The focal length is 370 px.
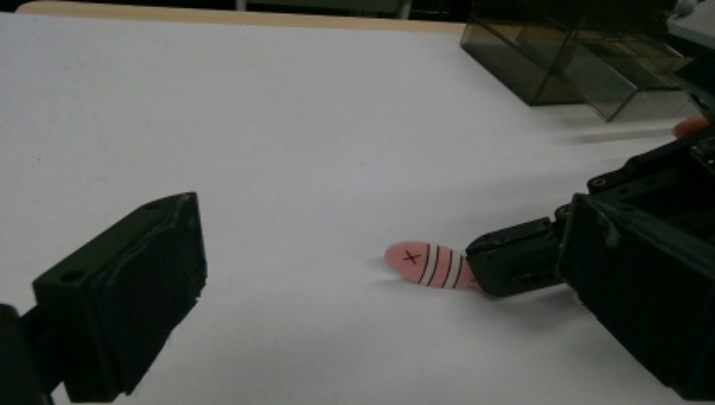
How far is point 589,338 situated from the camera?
0.583ft

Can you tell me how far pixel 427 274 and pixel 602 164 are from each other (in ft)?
0.708

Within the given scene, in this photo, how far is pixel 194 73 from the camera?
0.936 feet

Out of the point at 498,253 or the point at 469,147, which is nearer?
the point at 498,253

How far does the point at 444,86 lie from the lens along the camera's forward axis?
0.347 m

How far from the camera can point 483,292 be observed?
186 millimetres

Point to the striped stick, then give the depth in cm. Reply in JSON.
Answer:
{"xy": [425, 264], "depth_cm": 17.9}

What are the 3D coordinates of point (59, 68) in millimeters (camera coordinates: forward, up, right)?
(257, 95, -211)

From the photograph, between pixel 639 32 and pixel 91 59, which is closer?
pixel 91 59

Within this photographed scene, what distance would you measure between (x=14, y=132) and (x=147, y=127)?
67mm

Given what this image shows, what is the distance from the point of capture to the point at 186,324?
0.485 ft

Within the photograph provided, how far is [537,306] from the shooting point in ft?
0.609

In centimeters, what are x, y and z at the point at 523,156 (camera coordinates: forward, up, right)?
(28.5, 3.7, 13.0)

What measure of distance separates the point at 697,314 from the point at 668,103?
0.316 m

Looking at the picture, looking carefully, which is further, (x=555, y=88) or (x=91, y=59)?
(x=555, y=88)

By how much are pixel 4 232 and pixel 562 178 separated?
332mm

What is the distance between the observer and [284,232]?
191 millimetres

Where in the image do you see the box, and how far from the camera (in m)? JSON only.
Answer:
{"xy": [580, 49], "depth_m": 0.317}

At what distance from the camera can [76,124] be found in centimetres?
22.0
